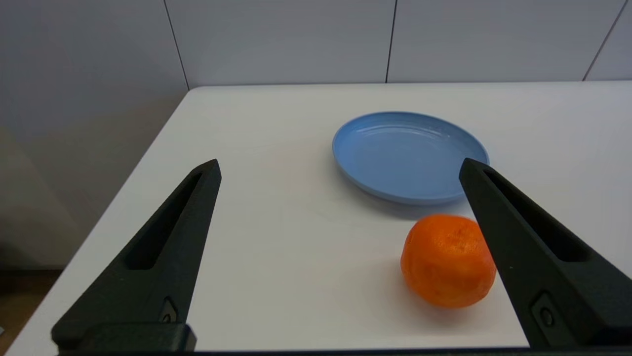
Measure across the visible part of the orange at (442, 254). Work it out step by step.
True size ≈ 7.6 cm
Endpoints: (426, 217), (464, 306)
Size in the image = √((464 − 426)² + (306 − 217)²) = 97 px
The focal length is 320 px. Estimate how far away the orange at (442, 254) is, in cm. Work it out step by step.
Depth = focal length × true size / size in the image = 320 × 7.6 / 97 = 25.1 cm
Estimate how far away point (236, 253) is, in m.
0.327
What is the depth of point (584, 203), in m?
0.375
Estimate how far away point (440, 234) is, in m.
0.261
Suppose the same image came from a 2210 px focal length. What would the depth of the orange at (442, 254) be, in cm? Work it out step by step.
Depth = focal length × true size / size in the image = 2210 × 7.6 / 97 = 173.2 cm
